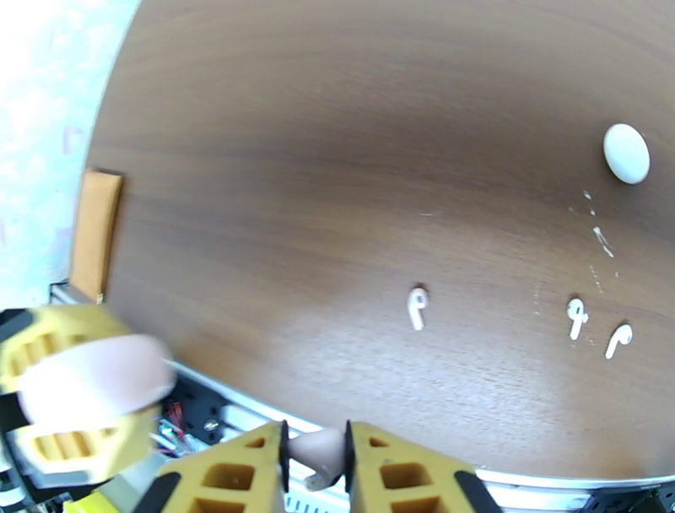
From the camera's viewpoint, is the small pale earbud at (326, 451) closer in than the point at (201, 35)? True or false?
true
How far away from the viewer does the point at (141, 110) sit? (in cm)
38.6 cm
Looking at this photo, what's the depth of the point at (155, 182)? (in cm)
37.0 cm
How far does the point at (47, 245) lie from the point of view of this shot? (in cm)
45.5 cm
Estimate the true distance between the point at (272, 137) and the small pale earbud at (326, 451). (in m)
0.289 m
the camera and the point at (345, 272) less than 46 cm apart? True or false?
true
